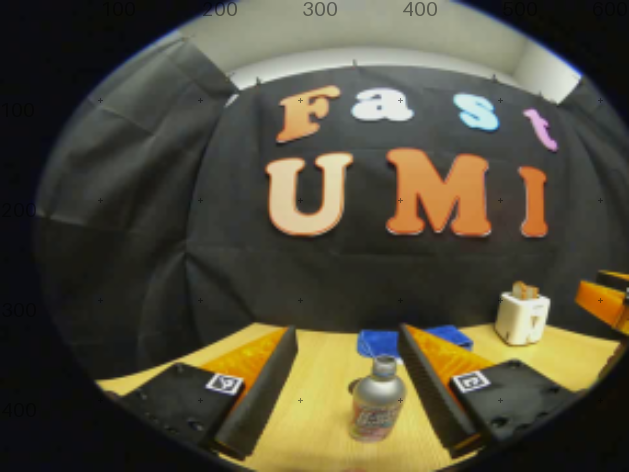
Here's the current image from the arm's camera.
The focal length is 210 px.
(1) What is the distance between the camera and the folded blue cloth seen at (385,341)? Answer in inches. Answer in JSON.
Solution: {"value_in": 19.2}
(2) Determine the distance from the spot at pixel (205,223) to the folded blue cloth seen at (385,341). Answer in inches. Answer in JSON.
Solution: {"value_in": 29.6}
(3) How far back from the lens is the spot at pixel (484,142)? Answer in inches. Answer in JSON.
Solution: {"value_in": 20.9}
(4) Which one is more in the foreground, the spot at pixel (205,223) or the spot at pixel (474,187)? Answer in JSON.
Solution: {"value": "spot at pixel (474,187)"}
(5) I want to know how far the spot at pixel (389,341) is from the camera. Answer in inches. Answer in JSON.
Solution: {"value_in": 19.1}
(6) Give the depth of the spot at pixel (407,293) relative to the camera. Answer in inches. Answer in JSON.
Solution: {"value_in": 23.1}
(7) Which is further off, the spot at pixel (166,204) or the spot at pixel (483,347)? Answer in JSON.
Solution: {"value": "spot at pixel (166,204)"}
